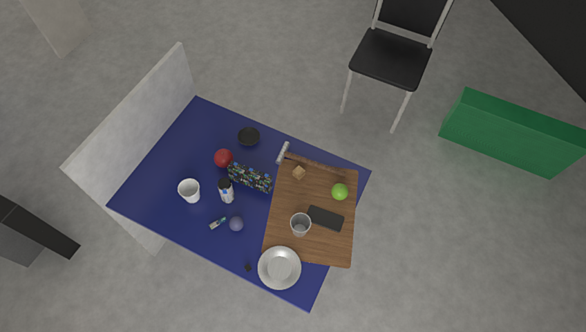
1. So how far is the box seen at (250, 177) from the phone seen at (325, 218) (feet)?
About 1.1 ft.
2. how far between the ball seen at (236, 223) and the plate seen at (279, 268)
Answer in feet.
About 0.8 ft.
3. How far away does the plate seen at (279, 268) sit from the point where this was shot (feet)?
About 4.5 ft.
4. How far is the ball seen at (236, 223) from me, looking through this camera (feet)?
About 4.6 ft.
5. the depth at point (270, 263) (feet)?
About 4.5 ft.
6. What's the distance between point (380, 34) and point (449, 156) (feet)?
About 3.1 ft.
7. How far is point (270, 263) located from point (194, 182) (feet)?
About 1.4 ft.
